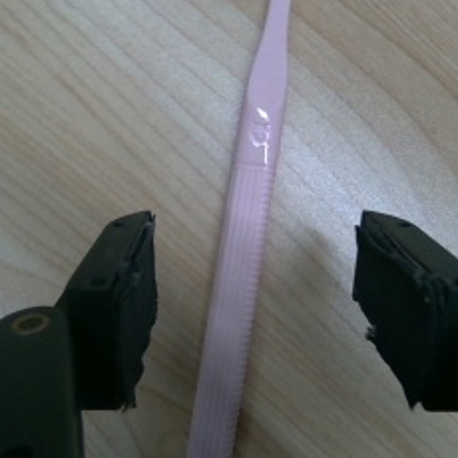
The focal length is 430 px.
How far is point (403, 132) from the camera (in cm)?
13.1
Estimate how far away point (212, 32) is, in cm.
13.4
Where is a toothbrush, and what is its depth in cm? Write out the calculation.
Pixel: (235, 283)
Endpoints: (226, 216), (265, 222)
Apparent size = sqrt((265 - 226)^2 + (222 - 216)^2) = 39 px
Physical size ≈ 1.2 cm
Depth = focal length * physical size / apparent size = 430 * 1.2 / 39 = 13.2 cm
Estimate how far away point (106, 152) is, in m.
0.133
